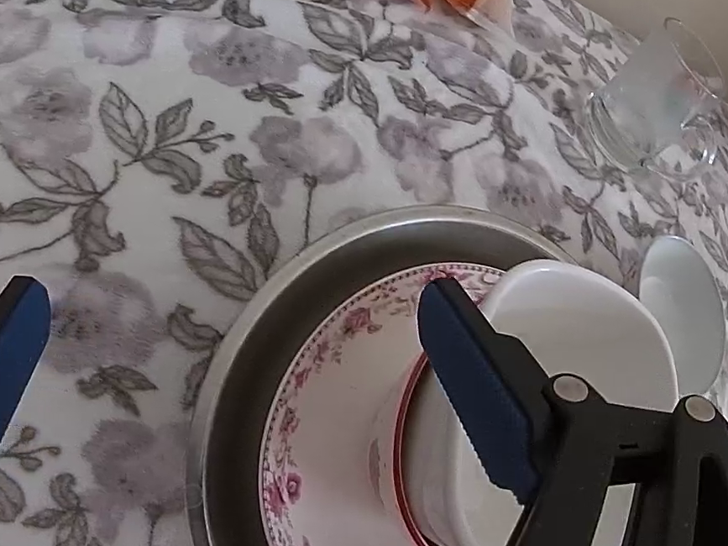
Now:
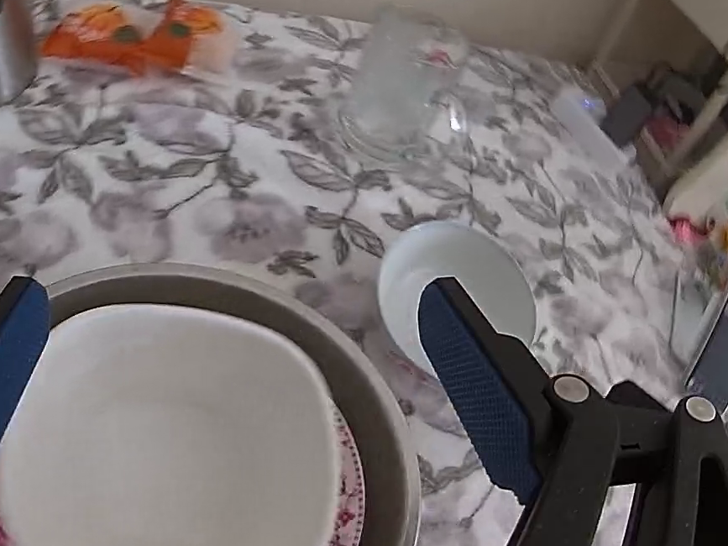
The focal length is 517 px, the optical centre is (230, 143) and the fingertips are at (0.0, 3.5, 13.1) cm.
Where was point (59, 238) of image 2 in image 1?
[344, 153]
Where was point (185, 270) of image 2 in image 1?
[501, 224]
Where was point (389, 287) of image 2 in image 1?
[644, 288]
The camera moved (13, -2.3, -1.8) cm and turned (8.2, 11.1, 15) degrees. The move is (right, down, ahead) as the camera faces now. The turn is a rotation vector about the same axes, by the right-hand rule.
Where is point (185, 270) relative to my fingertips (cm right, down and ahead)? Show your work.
In image 1: (501, 224)
Lens distortion: too large to triangulate
Estimated depth ≈ 26.8 cm
Right of the camera = (x − centre x) × depth ÷ focal length = (185 − 230) × 26.8 ÷ 517 = -2.3 cm
Down from the camera = (y − centre y) × depth ÷ focal length = (270 − 143) × 26.8 ÷ 517 = 6.6 cm
Offset = (right, down, depth) − fingertips = (-2.3, 6.6, 26.8) − (0.0, 3.5, 13.1) = (-2.3, 3.1, 13.7) cm
Between the fingers? no
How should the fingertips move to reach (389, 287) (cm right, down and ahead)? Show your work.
In image 1: (644, 288)
Lens distortion: too large to triangulate
Estimated depth ≈ 29.9 cm
Right of the camera ≈ 9.8 cm
Down from the camera ≈ 8.8 cm
Offset = (right, down, depth) − fingertips = (9.8, 8.8, 29.9) − (0.0, 3.5, 13.1) = (9.8, 5.3, 16.8) cm
Between the fingers? no
